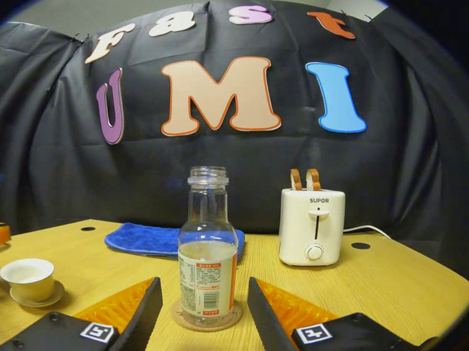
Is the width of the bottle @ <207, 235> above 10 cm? no
